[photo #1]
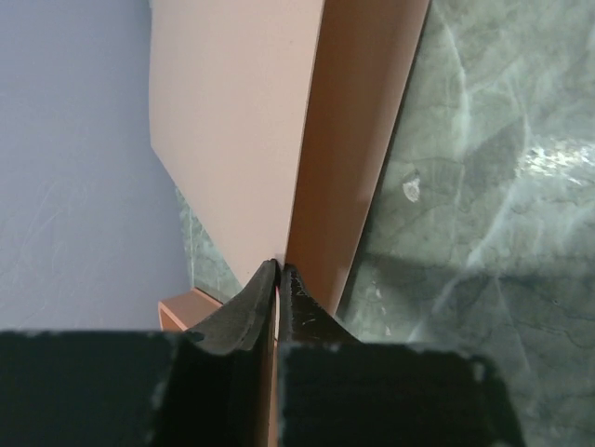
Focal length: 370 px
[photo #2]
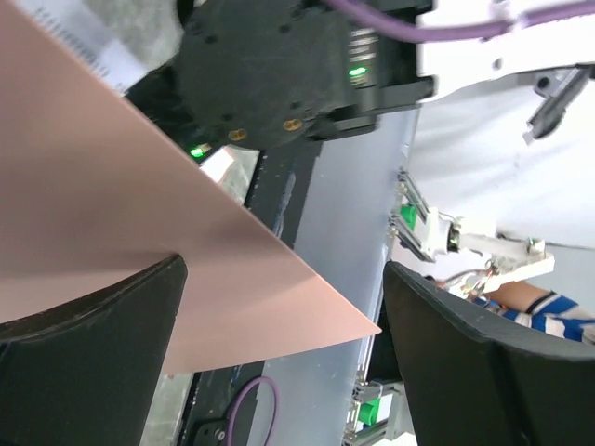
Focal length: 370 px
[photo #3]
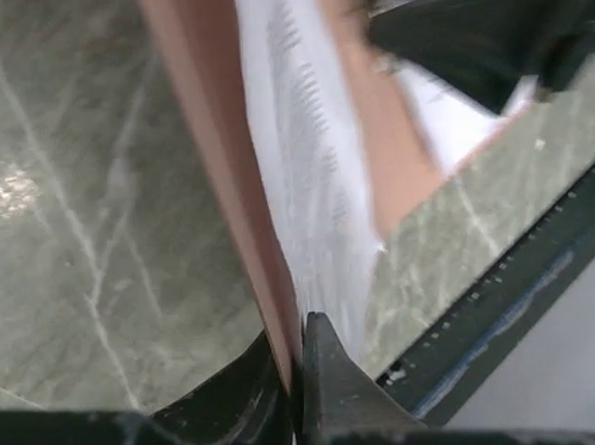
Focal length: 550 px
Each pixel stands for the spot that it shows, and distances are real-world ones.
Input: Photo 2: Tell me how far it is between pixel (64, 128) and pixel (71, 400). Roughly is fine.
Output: Just about 3 inches.
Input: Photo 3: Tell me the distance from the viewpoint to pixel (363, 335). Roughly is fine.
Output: Maybe 16 inches.
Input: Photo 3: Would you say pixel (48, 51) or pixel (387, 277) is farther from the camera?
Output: That's pixel (387, 277).
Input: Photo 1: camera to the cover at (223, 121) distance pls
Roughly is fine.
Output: About 7 inches from the camera.
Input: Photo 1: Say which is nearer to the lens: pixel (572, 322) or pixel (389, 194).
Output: Should be pixel (572, 322).
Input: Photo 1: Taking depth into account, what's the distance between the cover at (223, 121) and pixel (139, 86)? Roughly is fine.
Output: My estimate is 12 inches.
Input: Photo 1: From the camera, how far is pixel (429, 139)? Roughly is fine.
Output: Maybe 5 inches.
